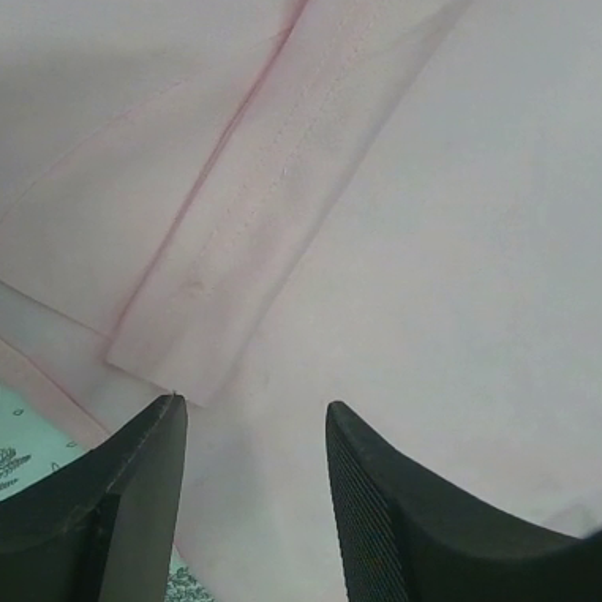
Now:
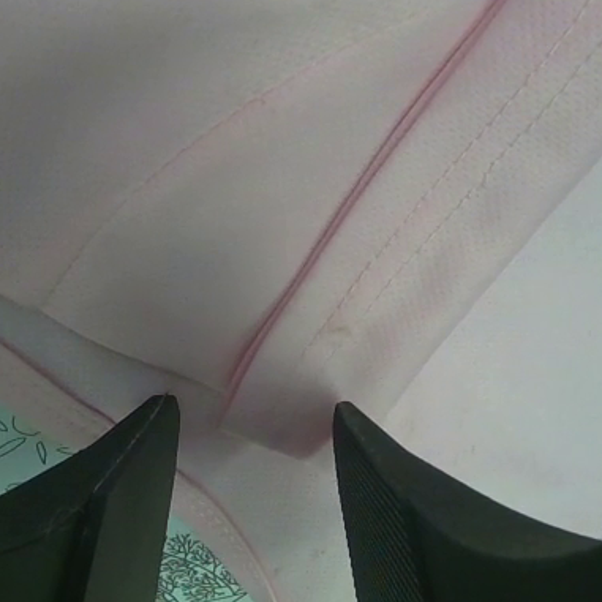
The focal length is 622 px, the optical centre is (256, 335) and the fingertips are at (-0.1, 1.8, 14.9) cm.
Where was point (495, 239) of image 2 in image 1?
[300, 214]
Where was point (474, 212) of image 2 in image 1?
[281, 195]
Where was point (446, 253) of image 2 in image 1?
[266, 226]
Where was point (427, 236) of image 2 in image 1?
[251, 213]
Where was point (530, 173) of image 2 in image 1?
[314, 166]
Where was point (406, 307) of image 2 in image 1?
[243, 267]
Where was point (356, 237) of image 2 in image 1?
[202, 214]
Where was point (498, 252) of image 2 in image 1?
[304, 223]
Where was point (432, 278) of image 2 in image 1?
[259, 245]
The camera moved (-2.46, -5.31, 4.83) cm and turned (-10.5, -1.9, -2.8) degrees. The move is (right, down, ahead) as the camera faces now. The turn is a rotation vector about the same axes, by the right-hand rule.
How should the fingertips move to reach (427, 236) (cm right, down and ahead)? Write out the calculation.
Match in image 1: (251, 213)
Lens distortion: small
Without the rotation = (251, 213) rotated by (10.5, 1.9, 2.8) degrees = (281, 89)
Shift in y = 89 − 236 = -147 px
Pixels from centre = 89 − 335 = -246 px
Depth = (focal length × move down − pixels from centre × move ahead) ÷ shift = (622 × (-5.31) − (-246) × 4.83) ÷ (-147) = (-3302.82 − (-1188.18)) ÷ (-147) = -2114.64 ÷ (-147) = 14.4 cm
Right of the camera = (x − centre x) × depth ÷ focal length = (427 − 256) × 14.4 ÷ 622 = 4.0 cm
Down from the camera = (y − centre y) × depth ÷ focal length = (236 − 335) × 14.4 ÷ 622 = -2.3 cm
From the fingertips = (right, down, depth) − fingertips = (4.0, -2.3, 14.4) − (-0.1, 1.8, 14.9) = (4.1, -4.1, -0.5) cm
Between the fingers? no
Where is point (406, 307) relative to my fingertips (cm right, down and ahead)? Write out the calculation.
Match in image 1: (243, 267)
Lens distortion: small
Without the rotation = (243, 267) rotated by (10.5, 1.9, 2.8) degrees = (270, 148)
Shift in y = 148 − 307 = -159 px
Pixels from centre = 148 − 335 = -187 px
Depth = (focal length × move down − pixels from centre × move ahead) ÷ shift = (622 × (-5.31) − (-187) × 4.83) ÷ (-159) = (-3302.82 − (-903.21)) ÷ (-159) = -2399.61 ÷ (-159) = 15.1 cm
Right of the camera = (x − centre x) × depth ÷ focal length = (406 − 256) × 15.1 ÷ 622 = 3.6 cm
Down from the camera = (y − centre y) × depth ÷ focal length = (307 − 335) × 15.1 ÷ 622 = -0.7 cm
From the fingertips = (right, down, depth) − fingertips = (3.6, -0.7, 15.1) − (-0.1, 1.8, 14.9) = (3.7, -2.5, 0.2) cm
Between the fingers? no
